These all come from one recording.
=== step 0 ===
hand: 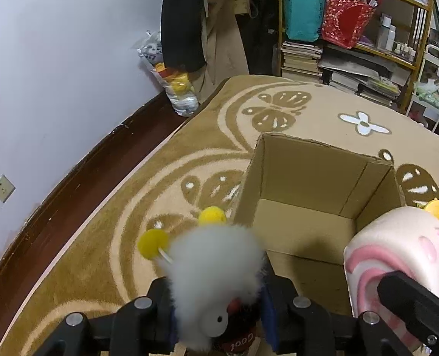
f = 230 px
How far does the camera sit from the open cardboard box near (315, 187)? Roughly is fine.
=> around 25cm
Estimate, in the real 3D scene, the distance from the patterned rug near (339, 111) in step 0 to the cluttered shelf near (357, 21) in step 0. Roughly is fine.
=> around 65cm
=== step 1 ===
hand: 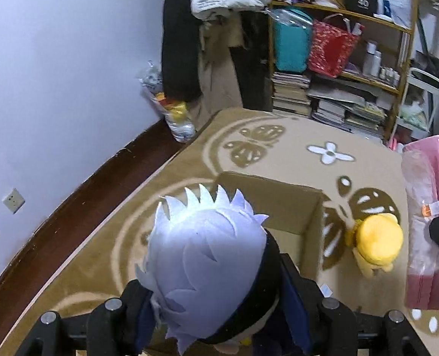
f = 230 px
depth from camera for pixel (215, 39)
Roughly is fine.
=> around 98cm
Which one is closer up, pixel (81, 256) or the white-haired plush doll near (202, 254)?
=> the white-haired plush doll near (202, 254)
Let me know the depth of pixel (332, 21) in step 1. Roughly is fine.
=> around 77cm
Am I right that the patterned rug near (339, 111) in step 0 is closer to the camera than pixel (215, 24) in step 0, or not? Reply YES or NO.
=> YES
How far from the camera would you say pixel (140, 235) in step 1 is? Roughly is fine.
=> around 40cm
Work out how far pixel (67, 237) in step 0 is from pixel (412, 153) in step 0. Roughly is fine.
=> around 120cm
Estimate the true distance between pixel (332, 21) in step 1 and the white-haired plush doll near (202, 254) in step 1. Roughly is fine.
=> around 113cm
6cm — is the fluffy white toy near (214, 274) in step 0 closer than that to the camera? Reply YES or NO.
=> NO
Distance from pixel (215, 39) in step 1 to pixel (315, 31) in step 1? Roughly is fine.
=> around 47cm
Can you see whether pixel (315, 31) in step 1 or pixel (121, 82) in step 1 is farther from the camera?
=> pixel (121, 82) in step 1
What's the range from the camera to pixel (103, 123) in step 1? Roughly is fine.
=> around 107cm
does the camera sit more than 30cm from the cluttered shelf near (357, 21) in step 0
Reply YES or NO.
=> YES
